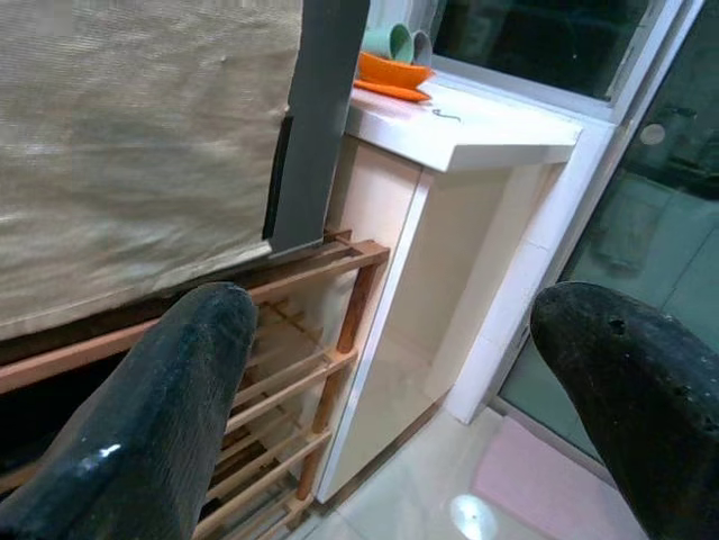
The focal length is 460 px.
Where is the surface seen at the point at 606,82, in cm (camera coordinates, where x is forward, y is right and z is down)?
(91.1, 50.0, -36.9)

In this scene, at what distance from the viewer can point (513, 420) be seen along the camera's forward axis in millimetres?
1230

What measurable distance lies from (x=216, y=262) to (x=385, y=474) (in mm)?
789

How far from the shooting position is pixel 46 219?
0.916ft

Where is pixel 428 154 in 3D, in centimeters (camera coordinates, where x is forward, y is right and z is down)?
(54.8, 8.4, -13.4)

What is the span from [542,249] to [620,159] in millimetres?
261

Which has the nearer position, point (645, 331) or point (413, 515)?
point (645, 331)

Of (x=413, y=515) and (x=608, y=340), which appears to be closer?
(x=608, y=340)

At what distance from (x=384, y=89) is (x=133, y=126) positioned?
609 millimetres

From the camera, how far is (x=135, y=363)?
0.066 metres

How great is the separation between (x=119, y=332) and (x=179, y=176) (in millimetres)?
131

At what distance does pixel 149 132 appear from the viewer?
0.998ft

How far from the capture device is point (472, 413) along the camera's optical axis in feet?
3.829

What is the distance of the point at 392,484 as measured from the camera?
3.257 feet

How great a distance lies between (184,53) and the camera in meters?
0.300

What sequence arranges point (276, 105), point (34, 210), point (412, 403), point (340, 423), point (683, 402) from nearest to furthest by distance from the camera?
point (683, 402), point (34, 210), point (276, 105), point (340, 423), point (412, 403)

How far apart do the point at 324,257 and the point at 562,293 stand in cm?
48.6

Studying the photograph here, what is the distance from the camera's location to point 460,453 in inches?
43.44

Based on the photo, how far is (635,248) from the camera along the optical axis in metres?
1.024

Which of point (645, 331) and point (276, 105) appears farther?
point (276, 105)

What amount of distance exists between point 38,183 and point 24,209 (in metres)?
0.018

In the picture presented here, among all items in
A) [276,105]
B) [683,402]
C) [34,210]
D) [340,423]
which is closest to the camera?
[683,402]

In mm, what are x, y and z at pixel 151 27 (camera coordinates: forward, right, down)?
(277, -128, -146)
